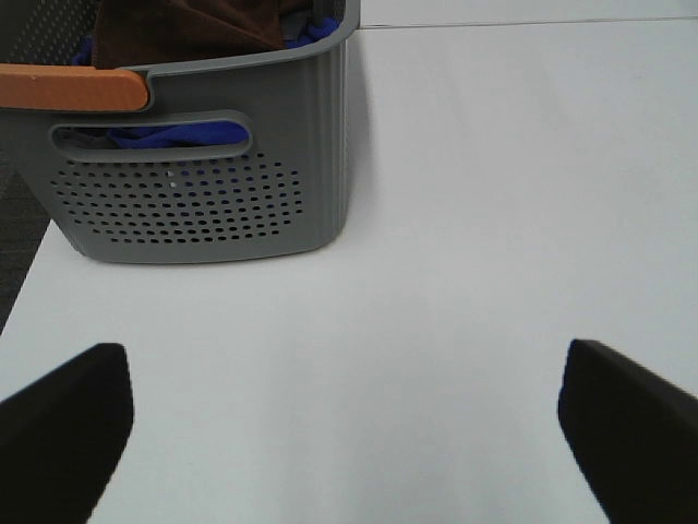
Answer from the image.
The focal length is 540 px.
Guess how far the dark-brown towel near x=191, y=23 is from the lens. Use a full sentence.
From where the picture was taken, the dark-brown towel near x=191, y=23 is about 16.5in away.
I'd like the distance from the camera to the grey perforated basket near x=206, y=202. Use a full sentence.
The camera depth at the grey perforated basket near x=206, y=202 is 15.0in.
The dark-brown towel near x=191, y=23 to the grey perforated basket near x=206, y=202, how far? Use a full sentence.
The segment joining the dark-brown towel near x=191, y=23 and the grey perforated basket near x=206, y=202 has a length of 5.8in.
